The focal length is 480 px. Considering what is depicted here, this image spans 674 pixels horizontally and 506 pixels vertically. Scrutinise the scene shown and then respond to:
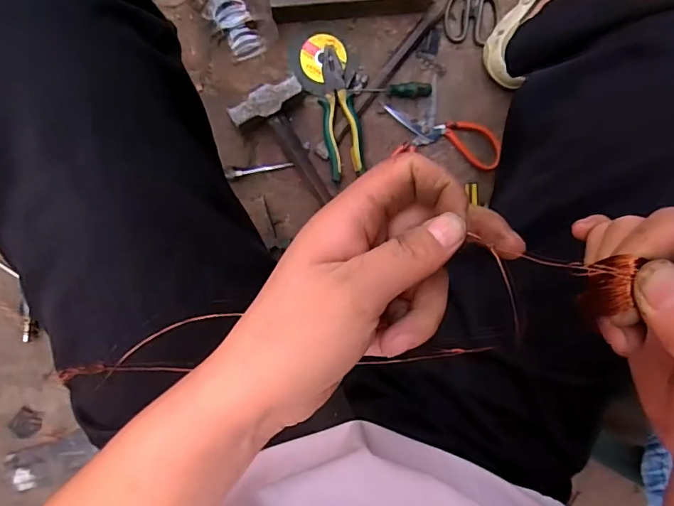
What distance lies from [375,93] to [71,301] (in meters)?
0.535

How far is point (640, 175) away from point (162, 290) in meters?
0.319

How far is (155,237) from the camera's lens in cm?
28.8

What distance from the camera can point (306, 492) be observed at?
27.1cm

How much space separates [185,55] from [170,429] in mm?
599

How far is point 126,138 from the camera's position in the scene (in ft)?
0.877

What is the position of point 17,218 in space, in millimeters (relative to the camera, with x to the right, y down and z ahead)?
(-172, -19, 257)

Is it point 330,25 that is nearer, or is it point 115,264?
point 115,264

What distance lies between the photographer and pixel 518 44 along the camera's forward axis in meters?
0.485

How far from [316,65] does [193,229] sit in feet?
1.529

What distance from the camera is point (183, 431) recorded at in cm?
19.4

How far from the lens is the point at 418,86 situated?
0.693m

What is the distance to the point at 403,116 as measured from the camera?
710mm

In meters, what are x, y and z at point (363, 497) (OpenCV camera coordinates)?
(0.015, 0.136, 0.267)

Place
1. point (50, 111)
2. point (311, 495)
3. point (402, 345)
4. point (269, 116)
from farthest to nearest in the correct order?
point (269, 116) → point (311, 495) → point (50, 111) → point (402, 345)

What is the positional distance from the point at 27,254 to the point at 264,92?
45.0cm

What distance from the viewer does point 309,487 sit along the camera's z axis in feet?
0.901

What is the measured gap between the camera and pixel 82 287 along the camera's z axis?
283mm

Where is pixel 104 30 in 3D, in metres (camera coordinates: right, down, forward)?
(-0.125, -0.120, 0.258)

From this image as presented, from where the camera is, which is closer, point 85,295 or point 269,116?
point 85,295

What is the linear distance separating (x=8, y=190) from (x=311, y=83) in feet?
1.666

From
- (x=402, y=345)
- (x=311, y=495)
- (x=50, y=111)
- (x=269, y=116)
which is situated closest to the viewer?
(x=402, y=345)

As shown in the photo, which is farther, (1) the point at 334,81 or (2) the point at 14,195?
(1) the point at 334,81
